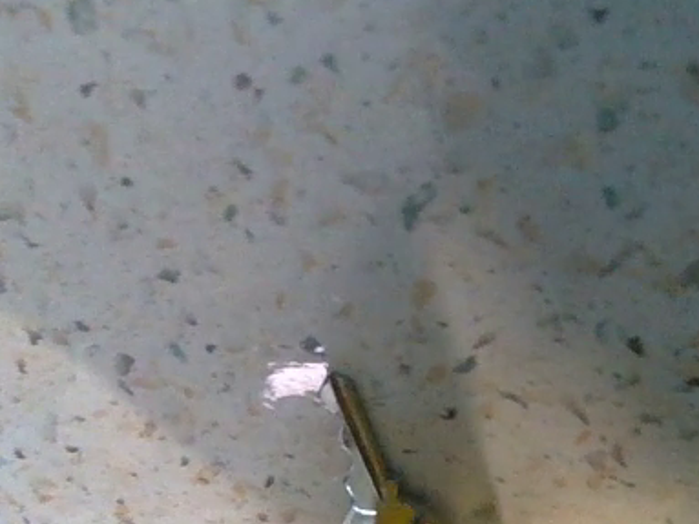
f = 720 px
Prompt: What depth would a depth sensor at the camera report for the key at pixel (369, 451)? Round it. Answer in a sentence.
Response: The depth of the key at pixel (369, 451) is 0.08 m.

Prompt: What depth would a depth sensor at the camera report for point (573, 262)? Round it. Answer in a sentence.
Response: The depth of point (573, 262) is 0.07 m.

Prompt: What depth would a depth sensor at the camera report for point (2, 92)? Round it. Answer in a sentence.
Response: The depth of point (2, 92) is 0.08 m.

